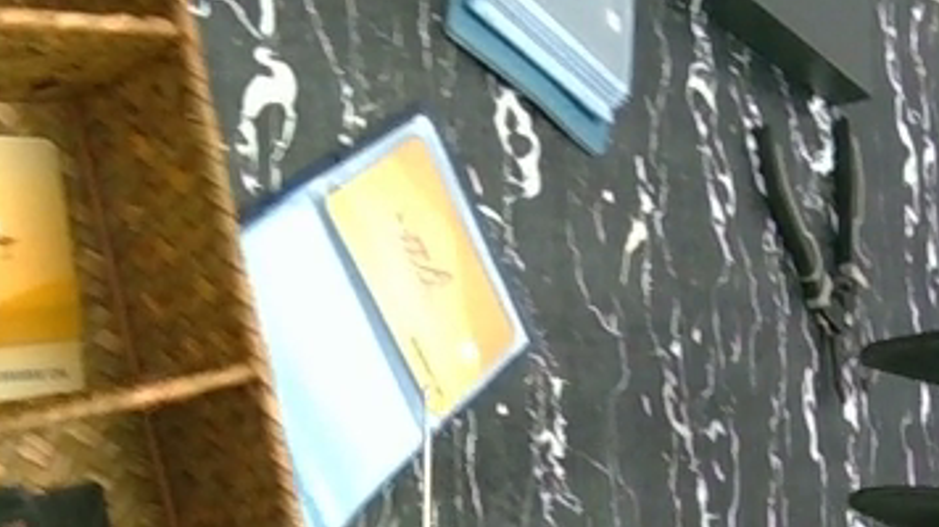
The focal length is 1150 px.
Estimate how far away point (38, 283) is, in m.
0.301
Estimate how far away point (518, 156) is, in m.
0.463
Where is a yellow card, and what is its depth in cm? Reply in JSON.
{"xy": [394, 212], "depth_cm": 39.3}
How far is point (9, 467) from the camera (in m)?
0.295
